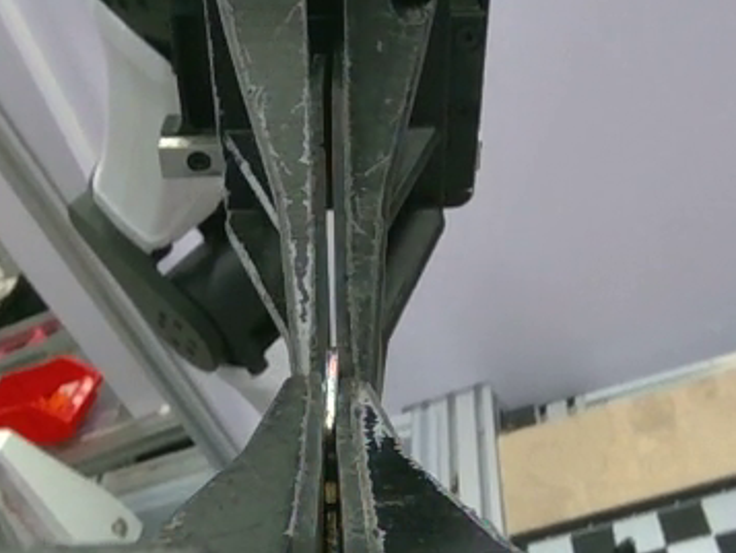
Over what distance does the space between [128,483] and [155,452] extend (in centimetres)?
14.0

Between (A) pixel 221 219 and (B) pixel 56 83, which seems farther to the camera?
(B) pixel 56 83

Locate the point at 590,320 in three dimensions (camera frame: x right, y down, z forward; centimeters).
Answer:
(22.4, 4.5, 91.1)

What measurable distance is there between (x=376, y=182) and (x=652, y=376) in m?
0.82

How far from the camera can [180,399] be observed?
944mm

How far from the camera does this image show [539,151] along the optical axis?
81.8 cm

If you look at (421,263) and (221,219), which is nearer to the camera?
(421,263)

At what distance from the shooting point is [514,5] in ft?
2.46

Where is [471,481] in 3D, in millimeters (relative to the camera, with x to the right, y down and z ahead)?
(97, 196, 856)

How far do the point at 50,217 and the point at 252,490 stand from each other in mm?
795

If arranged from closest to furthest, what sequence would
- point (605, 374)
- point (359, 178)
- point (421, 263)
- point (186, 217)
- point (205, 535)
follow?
point (205, 535)
point (359, 178)
point (421, 263)
point (186, 217)
point (605, 374)

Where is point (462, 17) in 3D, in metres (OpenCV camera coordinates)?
(0.021, -0.057, 0.199)

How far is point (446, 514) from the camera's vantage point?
0.09m

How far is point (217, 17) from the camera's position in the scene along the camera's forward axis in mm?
187

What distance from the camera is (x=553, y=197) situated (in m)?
0.84

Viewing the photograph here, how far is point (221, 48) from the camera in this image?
191 millimetres

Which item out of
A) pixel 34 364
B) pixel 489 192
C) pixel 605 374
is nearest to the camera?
pixel 489 192

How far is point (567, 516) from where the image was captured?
0.78 meters

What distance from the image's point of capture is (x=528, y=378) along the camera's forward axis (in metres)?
0.96

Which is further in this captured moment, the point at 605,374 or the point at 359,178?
the point at 605,374

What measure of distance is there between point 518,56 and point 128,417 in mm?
799

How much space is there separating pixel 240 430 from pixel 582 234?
42.9 cm

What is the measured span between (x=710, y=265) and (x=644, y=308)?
7.5 centimetres
